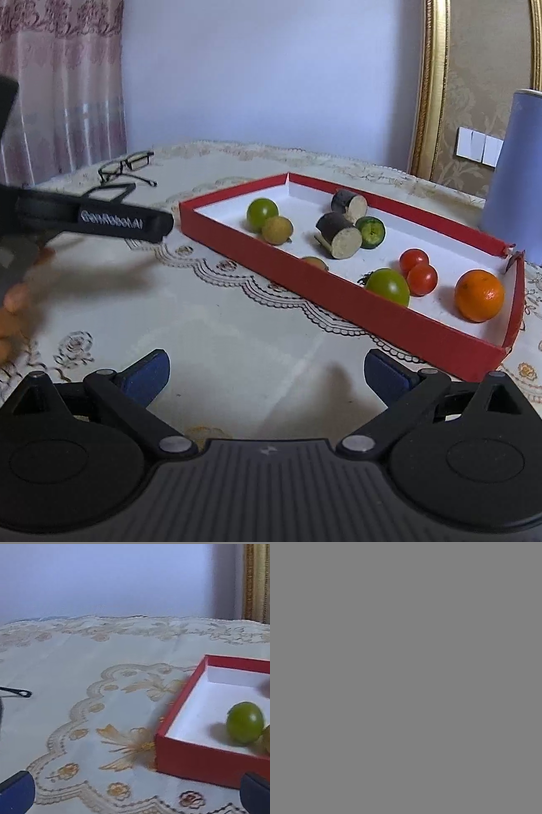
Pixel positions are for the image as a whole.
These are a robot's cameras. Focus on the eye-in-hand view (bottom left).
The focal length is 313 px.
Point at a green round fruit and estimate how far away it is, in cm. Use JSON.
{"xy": [244, 722], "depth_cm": 24.8}
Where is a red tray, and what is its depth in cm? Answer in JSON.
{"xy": [230, 766], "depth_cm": 20.5}
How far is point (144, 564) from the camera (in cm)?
92.3
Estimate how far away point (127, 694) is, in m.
0.36
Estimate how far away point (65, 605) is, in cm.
98.7
